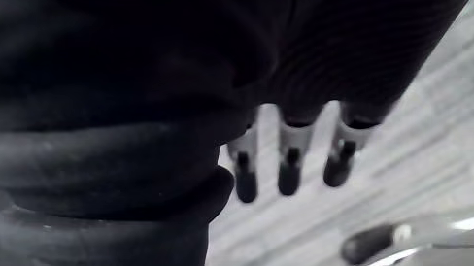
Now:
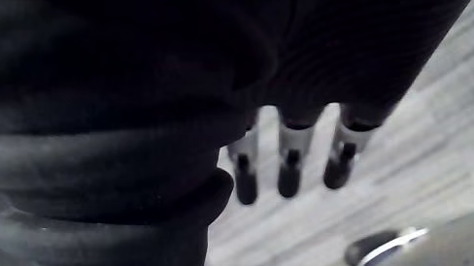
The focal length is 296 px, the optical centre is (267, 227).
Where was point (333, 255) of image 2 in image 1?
[329, 250]
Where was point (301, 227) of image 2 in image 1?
[296, 221]
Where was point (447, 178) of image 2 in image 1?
[446, 170]
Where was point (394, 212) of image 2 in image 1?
[392, 205]
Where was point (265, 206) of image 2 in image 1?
[259, 199]
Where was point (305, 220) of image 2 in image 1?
[300, 214]
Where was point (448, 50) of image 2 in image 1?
[448, 38]
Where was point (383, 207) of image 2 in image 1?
[380, 200]
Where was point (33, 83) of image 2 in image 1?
on the gripper
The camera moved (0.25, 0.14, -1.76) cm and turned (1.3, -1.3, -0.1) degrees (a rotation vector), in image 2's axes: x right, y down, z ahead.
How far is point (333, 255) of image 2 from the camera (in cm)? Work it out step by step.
In image 1: (329, 250)
Lens distortion: small
Without the rotation = (329, 250) rotated by (-1.3, 1.3, 0.1) degrees = (336, 257)
Shift in x = 336 - 333 = 3 px, too small to triangulate
Depth ~ 58.6 cm
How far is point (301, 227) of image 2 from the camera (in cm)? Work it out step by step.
In image 1: (296, 221)
Lens distortion: small
Without the rotation = (296, 221) rotated by (-1.3, 1.3, 0.1) degrees = (303, 228)
Shift in x = 303 - 301 = 2 px, too small to triangulate
Depth ~ 61.3 cm
